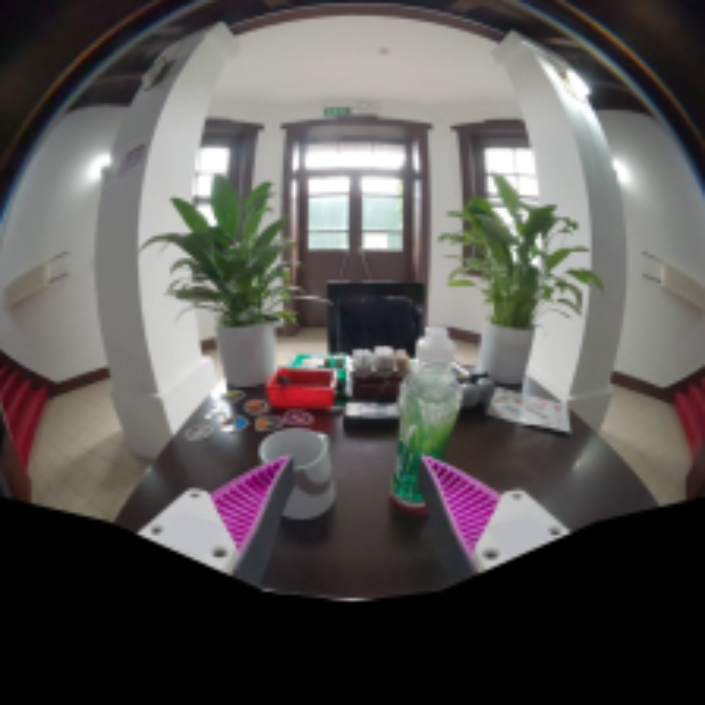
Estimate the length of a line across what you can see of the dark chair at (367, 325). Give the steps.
True size ≈ 33.3 cm
Opposite edges: (338, 325), (420, 325)
Apparent size = 420 - 338 = 82 px
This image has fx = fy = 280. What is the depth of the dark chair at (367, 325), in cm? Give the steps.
Distance from the camera = focal length × true size / apparent size = 280 × 33.3 / 82 = 113.7 cm
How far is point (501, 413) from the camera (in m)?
0.511
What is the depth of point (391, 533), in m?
0.287
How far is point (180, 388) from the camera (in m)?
1.199
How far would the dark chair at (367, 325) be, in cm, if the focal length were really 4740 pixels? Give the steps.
Distance from the camera = focal length × true size / apparent size = 4740 × 33.3 / 82 = 1924.9 cm
